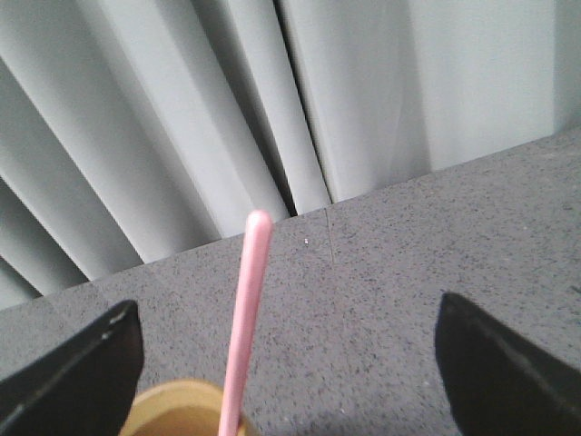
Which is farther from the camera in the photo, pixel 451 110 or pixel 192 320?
pixel 451 110

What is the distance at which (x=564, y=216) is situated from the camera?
1.200 ft

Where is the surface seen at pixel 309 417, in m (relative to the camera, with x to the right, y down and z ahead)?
(0.015, 0.143, 0.307)

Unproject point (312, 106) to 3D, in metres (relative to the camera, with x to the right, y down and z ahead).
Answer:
(0.025, -0.098, 0.434)

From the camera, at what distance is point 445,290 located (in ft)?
1.149

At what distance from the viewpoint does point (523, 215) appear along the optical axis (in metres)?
0.383

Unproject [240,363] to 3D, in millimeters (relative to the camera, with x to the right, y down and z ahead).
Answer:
(-17, 57, 162)

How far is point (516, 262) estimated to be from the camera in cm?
34.7

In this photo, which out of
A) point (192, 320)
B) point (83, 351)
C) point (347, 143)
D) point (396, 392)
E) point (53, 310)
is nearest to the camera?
point (83, 351)

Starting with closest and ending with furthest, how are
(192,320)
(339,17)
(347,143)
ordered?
(339,17), (192,320), (347,143)

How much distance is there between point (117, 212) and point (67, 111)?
0.119m

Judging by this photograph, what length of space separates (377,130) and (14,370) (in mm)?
452

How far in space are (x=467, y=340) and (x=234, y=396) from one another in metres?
0.100

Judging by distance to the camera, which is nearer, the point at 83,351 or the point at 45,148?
the point at 83,351

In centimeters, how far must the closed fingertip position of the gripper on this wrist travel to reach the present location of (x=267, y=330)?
27.7

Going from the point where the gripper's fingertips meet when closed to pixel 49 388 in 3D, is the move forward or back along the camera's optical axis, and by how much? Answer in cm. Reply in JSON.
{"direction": "back", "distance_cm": 4.3}

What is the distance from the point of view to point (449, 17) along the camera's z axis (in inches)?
16.34

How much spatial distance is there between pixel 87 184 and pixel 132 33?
7.61 inches

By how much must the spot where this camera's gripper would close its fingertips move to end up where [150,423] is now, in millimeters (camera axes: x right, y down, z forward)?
(-66, 67, 90)

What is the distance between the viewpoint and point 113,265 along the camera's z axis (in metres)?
0.567

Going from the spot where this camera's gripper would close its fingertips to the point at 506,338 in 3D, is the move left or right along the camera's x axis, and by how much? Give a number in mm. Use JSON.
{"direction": "right", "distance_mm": 40}

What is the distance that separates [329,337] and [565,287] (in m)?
0.172

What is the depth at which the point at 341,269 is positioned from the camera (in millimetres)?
410

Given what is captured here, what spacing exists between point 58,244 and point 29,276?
57mm

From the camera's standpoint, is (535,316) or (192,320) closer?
(535,316)

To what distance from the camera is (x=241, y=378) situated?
16.5 centimetres

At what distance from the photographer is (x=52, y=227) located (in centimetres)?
51.8
